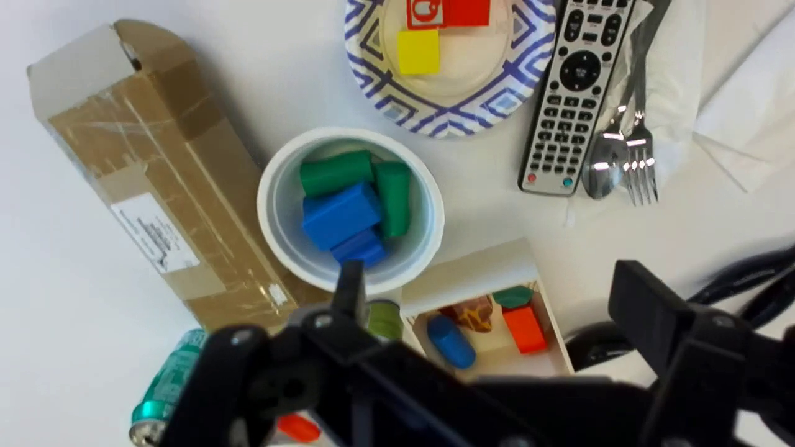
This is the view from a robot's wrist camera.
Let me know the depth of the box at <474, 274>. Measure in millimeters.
Depth: 411 millimeters.
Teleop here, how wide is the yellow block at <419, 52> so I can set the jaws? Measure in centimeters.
It's about 3.2 centimeters across.
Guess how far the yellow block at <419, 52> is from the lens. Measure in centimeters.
The camera is 34.3 centimeters from the yellow block at <419, 52>.
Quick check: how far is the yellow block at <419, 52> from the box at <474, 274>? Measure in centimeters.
Straight line: 19.5 centimeters.
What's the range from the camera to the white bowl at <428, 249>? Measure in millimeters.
Roughly 367 millimeters.
